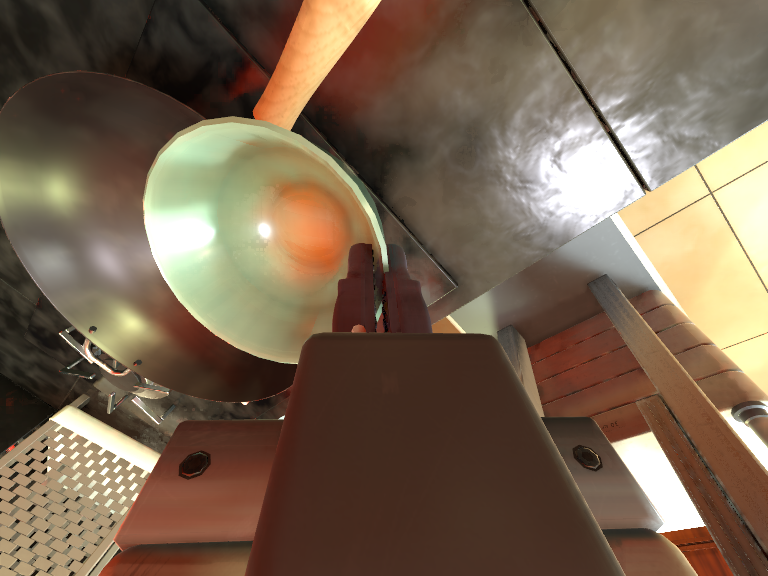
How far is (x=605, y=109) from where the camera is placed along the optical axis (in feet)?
0.945

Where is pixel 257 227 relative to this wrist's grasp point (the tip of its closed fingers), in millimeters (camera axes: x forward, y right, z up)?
(30, -73, 22)

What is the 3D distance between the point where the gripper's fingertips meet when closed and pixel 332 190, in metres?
0.046

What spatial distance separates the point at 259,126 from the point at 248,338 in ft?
0.367

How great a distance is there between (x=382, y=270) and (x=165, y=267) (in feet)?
0.370

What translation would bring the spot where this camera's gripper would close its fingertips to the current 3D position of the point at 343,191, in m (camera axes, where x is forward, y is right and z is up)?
(0.003, -0.017, 0.035)

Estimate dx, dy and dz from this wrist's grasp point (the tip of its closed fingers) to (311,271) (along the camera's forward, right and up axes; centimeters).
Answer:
(4.0, -4.2, -0.5)

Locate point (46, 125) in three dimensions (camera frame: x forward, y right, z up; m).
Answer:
(0.267, -0.277, 0.133)

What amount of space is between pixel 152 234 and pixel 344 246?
0.096m

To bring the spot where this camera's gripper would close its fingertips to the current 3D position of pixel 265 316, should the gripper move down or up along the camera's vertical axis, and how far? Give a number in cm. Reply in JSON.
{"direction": "down", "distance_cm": 3.2}

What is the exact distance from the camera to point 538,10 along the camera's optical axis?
26.5cm

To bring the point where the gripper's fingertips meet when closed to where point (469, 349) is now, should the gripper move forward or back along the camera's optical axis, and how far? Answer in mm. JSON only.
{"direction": "back", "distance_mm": 120}

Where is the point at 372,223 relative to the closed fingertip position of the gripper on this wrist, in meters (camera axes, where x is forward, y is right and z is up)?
(-0.040, -0.001, 0.010)

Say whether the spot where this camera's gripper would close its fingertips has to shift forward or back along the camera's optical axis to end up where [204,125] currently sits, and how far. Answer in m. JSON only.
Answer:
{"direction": "back", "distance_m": 0.044}

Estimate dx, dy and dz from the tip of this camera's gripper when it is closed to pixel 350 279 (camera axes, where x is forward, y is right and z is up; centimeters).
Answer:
(-3.9, -0.9, -1.2)

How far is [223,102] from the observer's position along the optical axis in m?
0.342

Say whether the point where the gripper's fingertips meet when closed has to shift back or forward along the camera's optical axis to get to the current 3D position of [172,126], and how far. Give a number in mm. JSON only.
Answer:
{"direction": "forward", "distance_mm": 107}

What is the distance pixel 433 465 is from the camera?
0.033 meters

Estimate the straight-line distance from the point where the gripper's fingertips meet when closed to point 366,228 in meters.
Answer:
0.018

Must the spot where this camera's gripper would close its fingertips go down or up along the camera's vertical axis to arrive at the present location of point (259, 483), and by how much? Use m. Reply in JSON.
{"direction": "down", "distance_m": 0.046}
